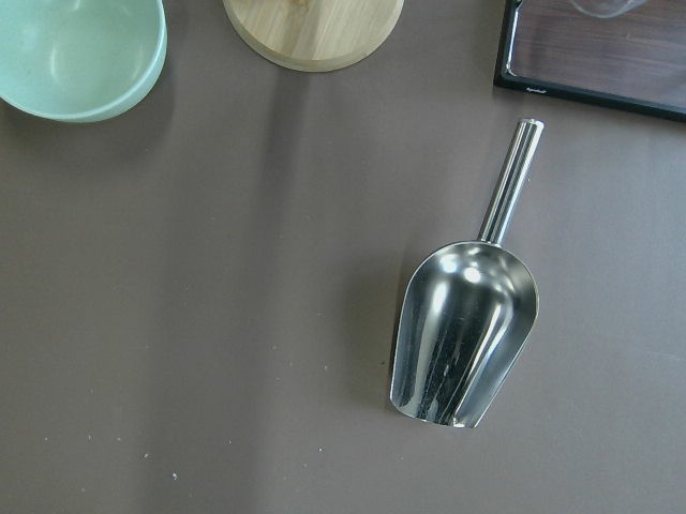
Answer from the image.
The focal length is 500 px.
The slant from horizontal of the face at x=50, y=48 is 21°.
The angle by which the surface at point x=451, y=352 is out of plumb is 81°.
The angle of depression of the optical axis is 86°.
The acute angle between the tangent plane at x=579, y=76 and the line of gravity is 88°.
